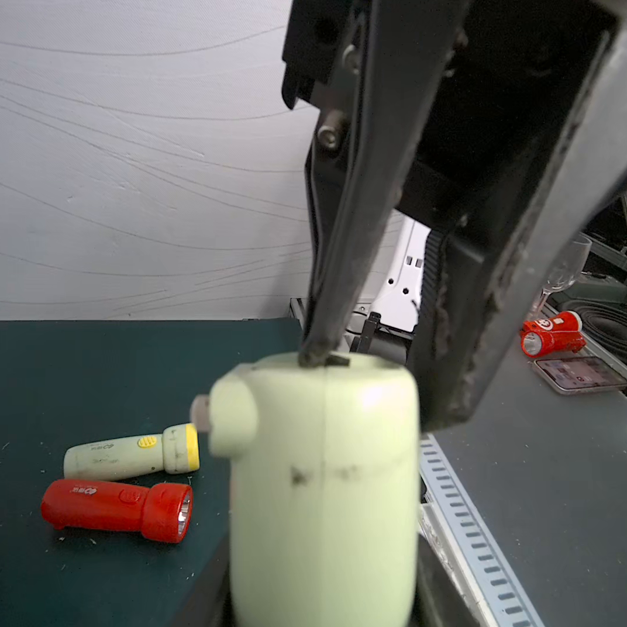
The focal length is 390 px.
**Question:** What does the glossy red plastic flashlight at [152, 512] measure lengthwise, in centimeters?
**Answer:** 12.5

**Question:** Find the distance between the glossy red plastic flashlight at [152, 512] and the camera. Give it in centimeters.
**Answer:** 34.0

